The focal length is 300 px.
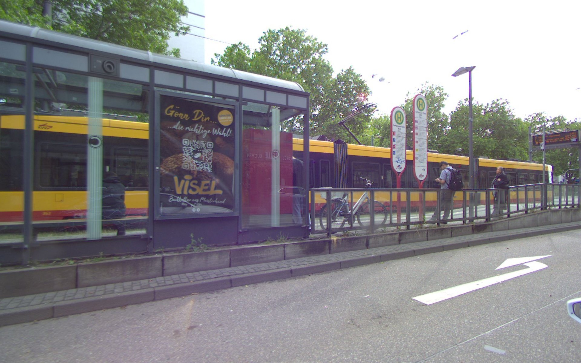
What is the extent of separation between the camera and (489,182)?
32.3 feet

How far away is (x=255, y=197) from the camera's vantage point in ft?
17.9

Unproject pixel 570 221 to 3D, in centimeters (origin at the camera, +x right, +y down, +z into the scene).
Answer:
(1012, 132, 1087)

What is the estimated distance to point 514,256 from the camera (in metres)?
6.15

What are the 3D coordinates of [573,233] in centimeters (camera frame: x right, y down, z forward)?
(864, 147, 918)

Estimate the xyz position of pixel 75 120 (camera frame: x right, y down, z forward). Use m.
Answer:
(-6.23, -1.74, 8.55)

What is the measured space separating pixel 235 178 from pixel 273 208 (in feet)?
3.00

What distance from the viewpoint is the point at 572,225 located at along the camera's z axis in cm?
1083

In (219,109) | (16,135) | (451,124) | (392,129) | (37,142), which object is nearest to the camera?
(16,135)

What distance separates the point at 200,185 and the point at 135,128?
5959 mm

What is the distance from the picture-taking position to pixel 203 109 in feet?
15.5

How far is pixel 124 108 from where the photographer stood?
5.78 meters

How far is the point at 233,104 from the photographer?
16.4 ft

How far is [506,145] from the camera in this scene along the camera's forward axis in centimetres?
5094

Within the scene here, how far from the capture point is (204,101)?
4779 mm

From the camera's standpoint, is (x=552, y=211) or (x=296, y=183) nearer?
(x=296, y=183)

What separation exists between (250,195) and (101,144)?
7.78 ft

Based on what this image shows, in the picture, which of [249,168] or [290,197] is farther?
[290,197]

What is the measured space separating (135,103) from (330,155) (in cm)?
881

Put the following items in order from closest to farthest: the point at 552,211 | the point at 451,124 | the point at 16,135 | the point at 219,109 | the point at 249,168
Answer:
the point at 16,135 → the point at 219,109 → the point at 249,168 → the point at 552,211 → the point at 451,124

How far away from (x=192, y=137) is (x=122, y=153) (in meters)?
8.03

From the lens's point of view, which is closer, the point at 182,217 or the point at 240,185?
the point at 182,217

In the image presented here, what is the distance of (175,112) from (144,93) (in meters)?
0.47
